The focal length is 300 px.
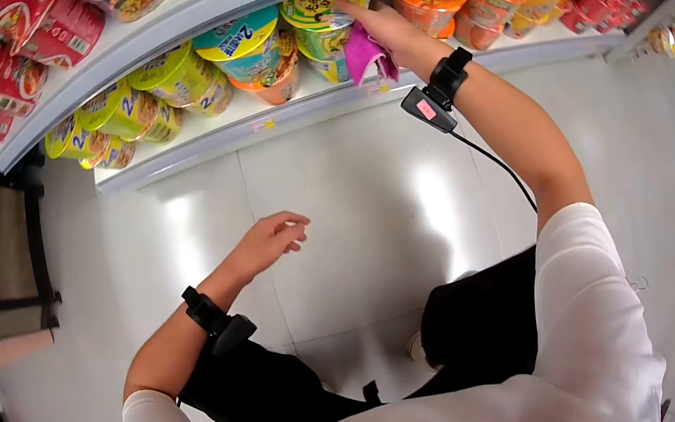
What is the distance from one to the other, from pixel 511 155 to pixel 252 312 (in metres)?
0.70

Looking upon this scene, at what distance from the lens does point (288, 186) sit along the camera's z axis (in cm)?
74.8

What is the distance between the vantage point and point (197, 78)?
0.43 m

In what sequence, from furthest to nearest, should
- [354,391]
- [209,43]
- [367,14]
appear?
[354,391] → [209,43] → [367,14]

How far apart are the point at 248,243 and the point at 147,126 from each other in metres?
0.34

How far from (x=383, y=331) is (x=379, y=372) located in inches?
4.48

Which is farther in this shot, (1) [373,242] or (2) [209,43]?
(1) [373,242]

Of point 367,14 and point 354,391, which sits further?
point 354,391

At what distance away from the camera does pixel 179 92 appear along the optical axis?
41.7 cm

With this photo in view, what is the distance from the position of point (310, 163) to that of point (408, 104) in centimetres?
44.9

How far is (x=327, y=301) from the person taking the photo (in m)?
0.73

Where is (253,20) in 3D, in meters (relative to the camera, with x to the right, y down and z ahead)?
(-0.123, -0.279, 0.359)

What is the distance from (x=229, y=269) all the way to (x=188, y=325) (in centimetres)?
9.2

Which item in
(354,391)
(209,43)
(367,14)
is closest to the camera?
(367,14)

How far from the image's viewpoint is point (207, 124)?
57.7 centimetres

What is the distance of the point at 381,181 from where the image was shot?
759 mm

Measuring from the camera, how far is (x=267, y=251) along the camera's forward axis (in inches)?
15.27

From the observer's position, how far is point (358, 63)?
35.4cm

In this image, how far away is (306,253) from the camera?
2.422 feet

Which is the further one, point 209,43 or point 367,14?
point 209,43

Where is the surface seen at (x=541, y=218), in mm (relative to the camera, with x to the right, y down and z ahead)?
(218, 13, 264)

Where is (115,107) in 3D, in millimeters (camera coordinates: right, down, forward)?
(-367, -162, 368)

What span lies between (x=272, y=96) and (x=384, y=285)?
1.682 ft
